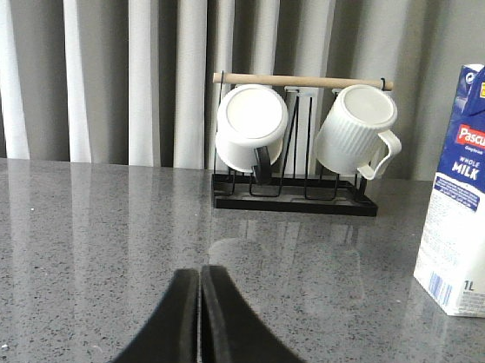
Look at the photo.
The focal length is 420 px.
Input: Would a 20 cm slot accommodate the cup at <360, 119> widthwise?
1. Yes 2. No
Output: 1
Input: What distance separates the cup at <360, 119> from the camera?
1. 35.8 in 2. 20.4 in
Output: 2
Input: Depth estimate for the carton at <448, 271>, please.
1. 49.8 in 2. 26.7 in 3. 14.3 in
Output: 3
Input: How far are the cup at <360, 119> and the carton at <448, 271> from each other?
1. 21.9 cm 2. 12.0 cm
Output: 1
